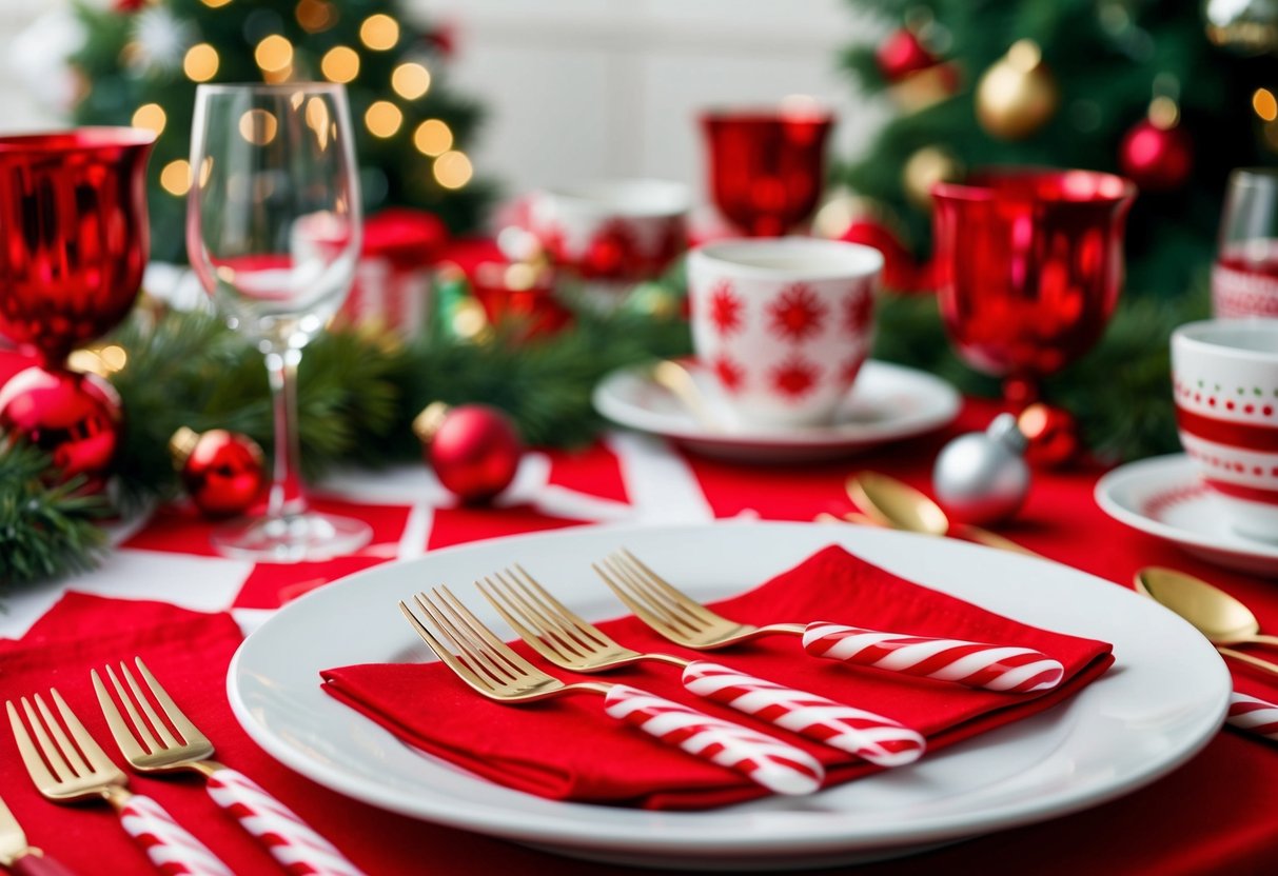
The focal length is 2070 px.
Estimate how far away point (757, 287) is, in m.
0.957
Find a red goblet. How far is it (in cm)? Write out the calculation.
Position in the image: (1029, 269)
Opposite edges: (1006, 401), (1057, 172)
Apparent span = √((1057 − 1006)² + (401 − 172)²) = 235 px
True span ≈ 10.8 cm
Distance from the camera = focal length × true span / apparent span = 2070 × 10.8 / 235 = 95.1 cm
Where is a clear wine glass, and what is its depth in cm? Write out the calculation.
Position in the image: (279, 267)
Opposite edges: (268, 87), (290, 558)
Apparent span = √((290 − 268)² + (558 − 87)²) = 472 px
True span ≈ 19.1 cm
Distance from the camera = focal length × true span / apparent span = 2070 × 19.1 / 472 = 83.8 cm
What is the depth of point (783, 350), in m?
0.966
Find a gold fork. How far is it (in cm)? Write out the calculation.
Position in the image: (826, 635)
Opposite edges: (592, 565), (1060, 681)
Apparent span = √((1060 − 592)² + (681 − 565)²) = 482 px
True span ≈ 15.3 cm
Distance from the camera = focal length × true span / apparent span = 2070 × 15.3 / 482 = 65.7 cm
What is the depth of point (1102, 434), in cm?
98.6
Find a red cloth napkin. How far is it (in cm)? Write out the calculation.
Position in the image: (693, 783)
Opposite edges: (341, 700), (1102, 642)
Apparent span = √((1102 − 341)² + (700 − 642)²) = 763 px
True span ≈ 23.3 cm
Distance from the camera = focal length × true span / apparent span = 2070 × 23.3 / 763 = 63.2 cm
